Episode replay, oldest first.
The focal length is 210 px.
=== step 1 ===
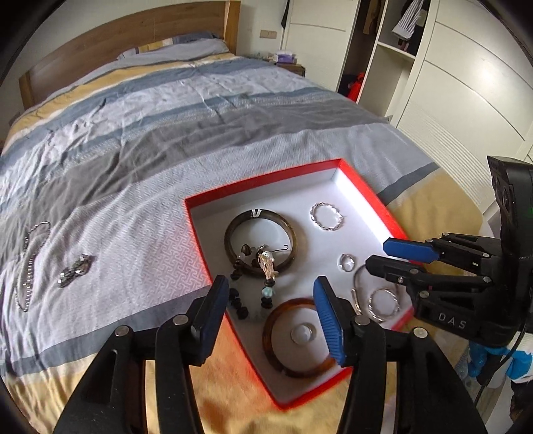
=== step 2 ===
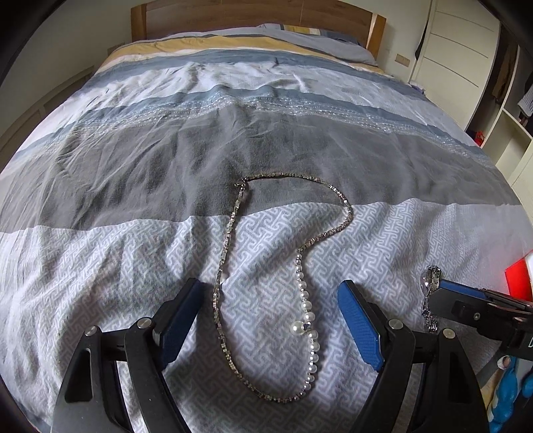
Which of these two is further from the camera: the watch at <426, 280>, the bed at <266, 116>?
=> It would be the bed.
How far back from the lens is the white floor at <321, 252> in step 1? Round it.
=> 22 cm or so.
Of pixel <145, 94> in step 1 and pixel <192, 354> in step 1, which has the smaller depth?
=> That's pixel <192, 354> in step 1.
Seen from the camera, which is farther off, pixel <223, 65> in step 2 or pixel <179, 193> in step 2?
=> Pixel <223, 65> in step 2, by depth.
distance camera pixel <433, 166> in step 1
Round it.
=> Depth: 38 cm.
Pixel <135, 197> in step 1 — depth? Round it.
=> Roughly 23 cm from the viewpoint.
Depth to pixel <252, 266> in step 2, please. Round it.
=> 11 cm, roughly.
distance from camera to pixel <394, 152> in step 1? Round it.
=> The depth is 37 cm.
